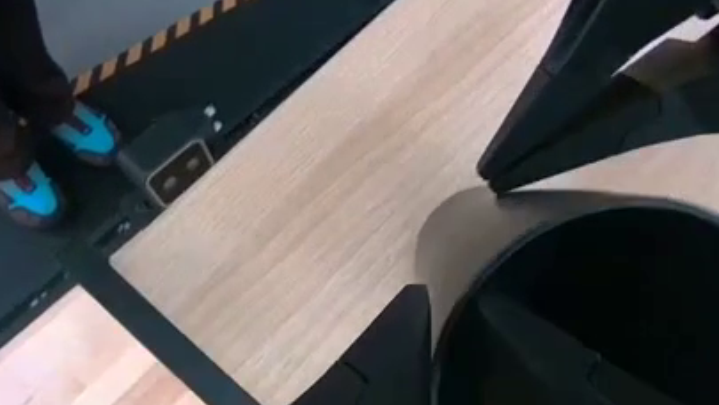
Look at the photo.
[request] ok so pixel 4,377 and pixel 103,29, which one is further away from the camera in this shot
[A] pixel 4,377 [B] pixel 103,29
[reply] [B] pixel 103,29
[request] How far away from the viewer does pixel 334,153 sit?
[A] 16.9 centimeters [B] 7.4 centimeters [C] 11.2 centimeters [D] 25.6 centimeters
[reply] [D] 25.6 centimeters
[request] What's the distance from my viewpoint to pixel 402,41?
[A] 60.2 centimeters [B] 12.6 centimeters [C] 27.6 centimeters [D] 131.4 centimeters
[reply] [C] 27.6 centimeters
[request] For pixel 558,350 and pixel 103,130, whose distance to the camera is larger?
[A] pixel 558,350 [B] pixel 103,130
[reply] [B] pixel 103,130
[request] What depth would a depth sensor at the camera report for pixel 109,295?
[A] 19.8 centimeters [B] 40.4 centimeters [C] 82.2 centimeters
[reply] [A] 19.8 centimeters
